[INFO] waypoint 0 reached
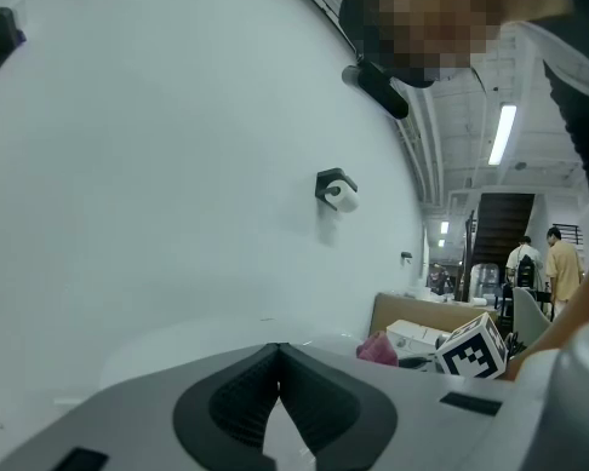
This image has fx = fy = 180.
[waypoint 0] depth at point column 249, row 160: 47cm
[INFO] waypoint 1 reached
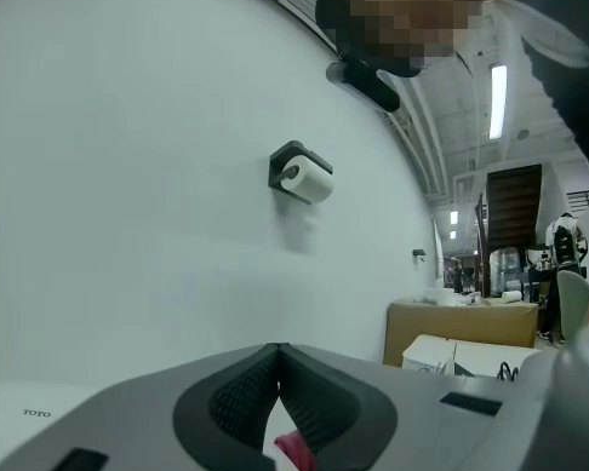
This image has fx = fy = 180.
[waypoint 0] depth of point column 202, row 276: 36cm
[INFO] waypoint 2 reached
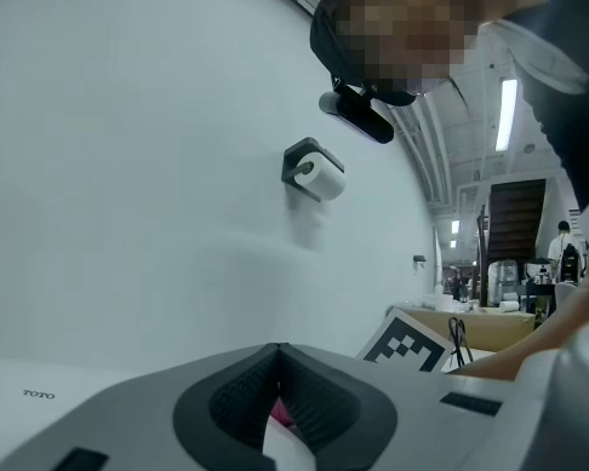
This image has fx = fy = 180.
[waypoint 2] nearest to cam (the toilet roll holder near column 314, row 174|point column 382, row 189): The toilet roll holder near column 314, row 174
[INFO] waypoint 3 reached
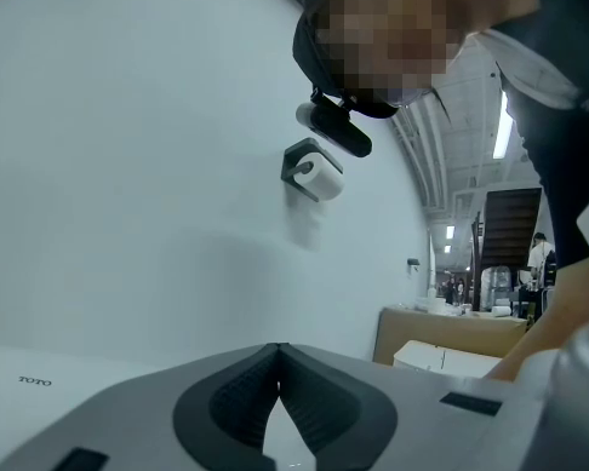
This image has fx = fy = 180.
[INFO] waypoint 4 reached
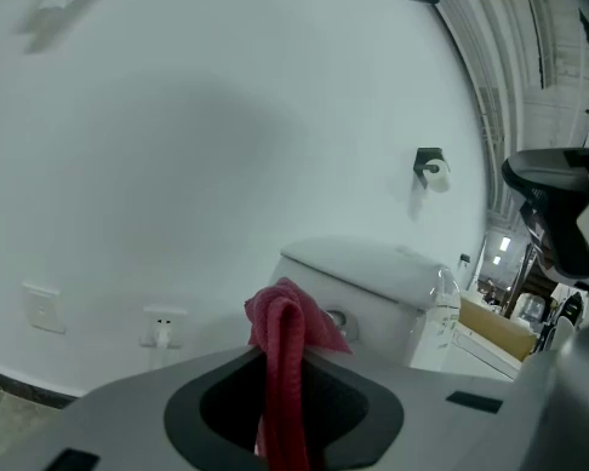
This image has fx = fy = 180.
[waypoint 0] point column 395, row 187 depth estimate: 176cm
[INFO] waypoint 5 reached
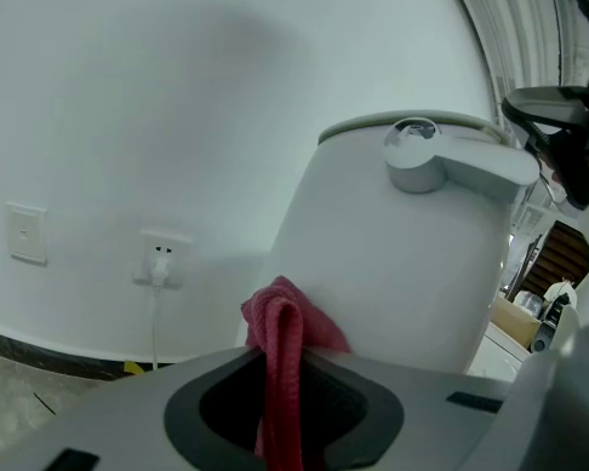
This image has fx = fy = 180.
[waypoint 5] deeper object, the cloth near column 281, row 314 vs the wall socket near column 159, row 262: The wall socket
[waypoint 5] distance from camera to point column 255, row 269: 35cm
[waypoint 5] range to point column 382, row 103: 41cm
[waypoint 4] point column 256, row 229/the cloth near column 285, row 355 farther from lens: Point column 256, row 229
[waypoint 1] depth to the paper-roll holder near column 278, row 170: 49cm
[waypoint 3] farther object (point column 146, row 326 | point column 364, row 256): Point column 364, row 256
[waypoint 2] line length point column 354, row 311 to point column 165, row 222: 71cm
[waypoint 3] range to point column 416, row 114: 159cm
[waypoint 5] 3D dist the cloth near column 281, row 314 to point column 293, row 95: 36cm
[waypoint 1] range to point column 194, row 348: 27cm
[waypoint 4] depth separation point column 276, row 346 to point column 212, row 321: 25cm
